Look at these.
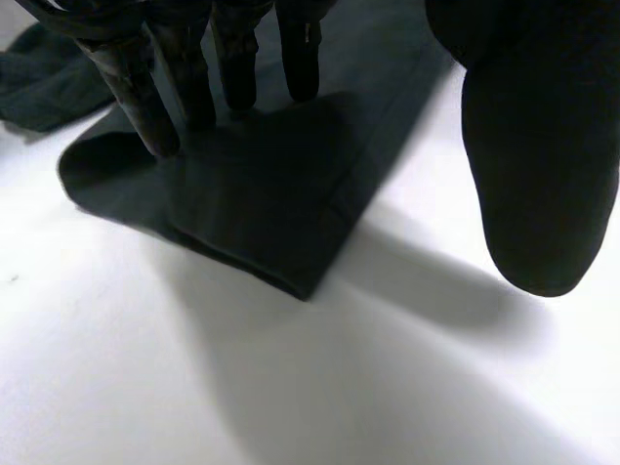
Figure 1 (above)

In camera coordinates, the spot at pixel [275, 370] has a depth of 217 mm.
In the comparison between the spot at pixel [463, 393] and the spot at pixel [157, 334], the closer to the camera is the spot at pixel [463, 393].
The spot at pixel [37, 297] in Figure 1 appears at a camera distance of 267 mm.
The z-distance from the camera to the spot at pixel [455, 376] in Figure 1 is 199 mm.
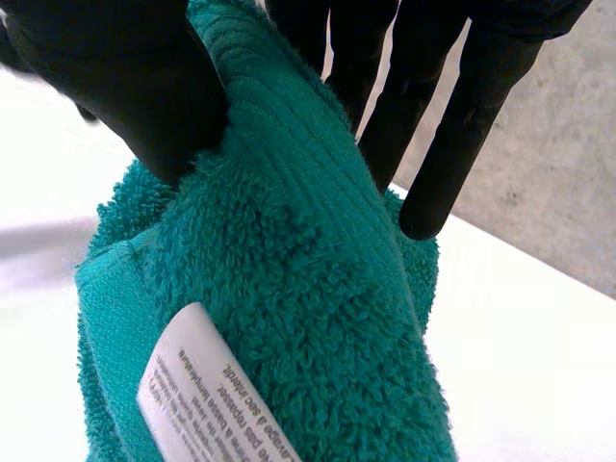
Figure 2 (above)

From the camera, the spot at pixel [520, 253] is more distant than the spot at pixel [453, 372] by 258 mm.
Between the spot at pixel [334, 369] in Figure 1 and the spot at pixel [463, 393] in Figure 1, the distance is 68 mm.
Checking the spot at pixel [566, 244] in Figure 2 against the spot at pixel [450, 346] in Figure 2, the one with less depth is the spot at pixel [450, 346] in Figure 2.
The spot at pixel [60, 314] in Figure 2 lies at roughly 383 mm from the camera.
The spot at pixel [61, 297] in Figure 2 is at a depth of 395 mm.
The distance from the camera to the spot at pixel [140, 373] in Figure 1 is 226 mm.
